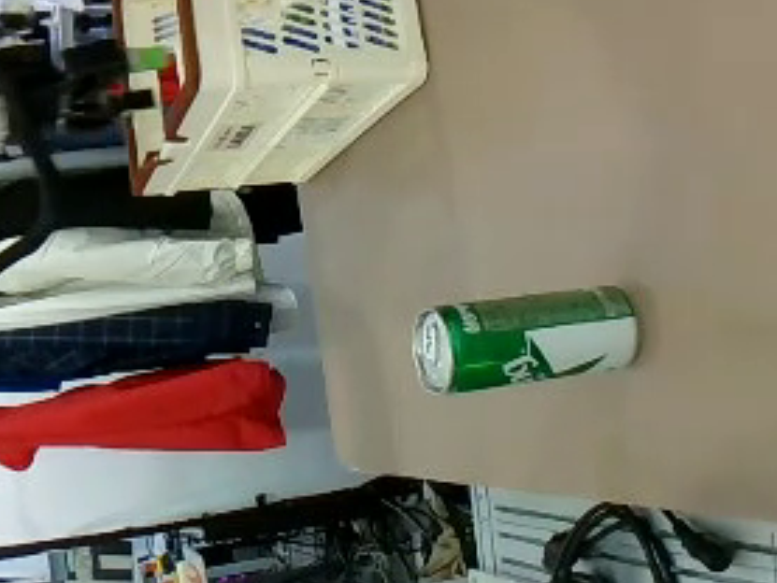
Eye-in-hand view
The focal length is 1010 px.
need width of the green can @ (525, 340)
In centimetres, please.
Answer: 4.9
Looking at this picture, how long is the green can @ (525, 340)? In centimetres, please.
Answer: 14.0
